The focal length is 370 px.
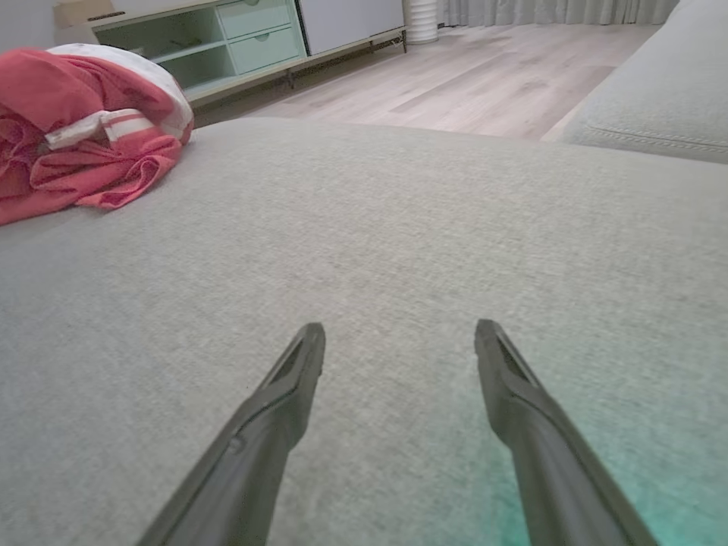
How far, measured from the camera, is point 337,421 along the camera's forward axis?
4.36 inches

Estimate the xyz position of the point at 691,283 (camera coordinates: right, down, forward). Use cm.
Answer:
(11.7, 0.3, 12.3)

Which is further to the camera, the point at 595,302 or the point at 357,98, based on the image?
the point at 357,98

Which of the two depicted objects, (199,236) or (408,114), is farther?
(408,114)

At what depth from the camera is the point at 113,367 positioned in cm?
15.4

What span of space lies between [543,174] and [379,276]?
128 millimetres

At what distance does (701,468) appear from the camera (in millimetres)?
78

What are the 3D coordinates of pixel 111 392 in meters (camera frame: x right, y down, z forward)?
(-0.096, 0.045, 0.144)

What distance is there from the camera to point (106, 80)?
12.73 inches

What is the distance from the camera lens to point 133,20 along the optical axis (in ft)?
5.277

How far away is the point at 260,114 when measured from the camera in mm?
2000

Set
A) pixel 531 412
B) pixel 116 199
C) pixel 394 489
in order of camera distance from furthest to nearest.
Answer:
pixel 116 199 → pixel 394 489 → pixel 531 412

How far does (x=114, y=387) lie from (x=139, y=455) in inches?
1.48

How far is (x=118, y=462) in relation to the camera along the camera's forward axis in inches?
4.70

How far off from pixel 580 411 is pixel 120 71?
0.400m

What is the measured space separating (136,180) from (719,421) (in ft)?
1.230

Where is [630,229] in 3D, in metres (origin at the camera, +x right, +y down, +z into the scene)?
(0.116, -0.019, 0.155)

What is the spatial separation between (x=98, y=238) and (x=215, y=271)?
0.388 ft

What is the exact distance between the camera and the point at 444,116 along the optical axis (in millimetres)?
1540

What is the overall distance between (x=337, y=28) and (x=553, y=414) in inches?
103.46

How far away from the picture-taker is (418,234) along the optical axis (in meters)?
0.180

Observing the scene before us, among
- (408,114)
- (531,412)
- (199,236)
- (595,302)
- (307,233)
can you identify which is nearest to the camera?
(531,412)

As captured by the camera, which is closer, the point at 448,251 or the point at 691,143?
the point at 448,251
